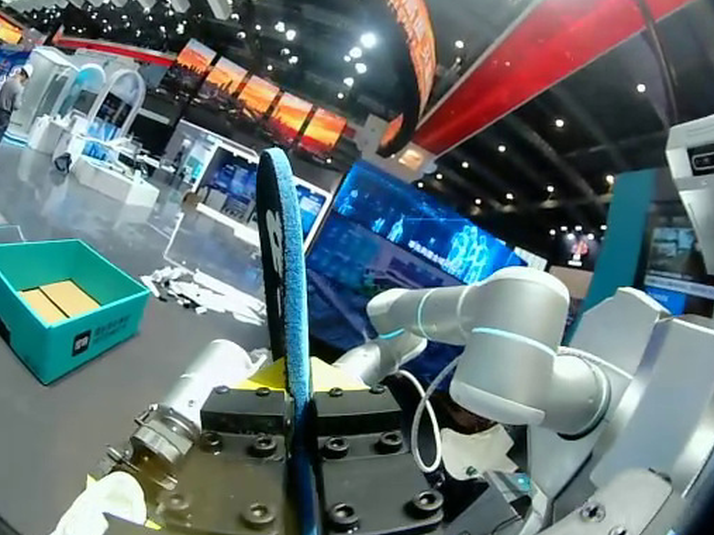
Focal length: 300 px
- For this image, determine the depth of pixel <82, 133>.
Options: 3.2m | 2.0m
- 3.2m
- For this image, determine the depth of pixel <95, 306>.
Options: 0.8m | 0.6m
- 0.6m
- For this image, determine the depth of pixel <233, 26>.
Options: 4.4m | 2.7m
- 4.4m
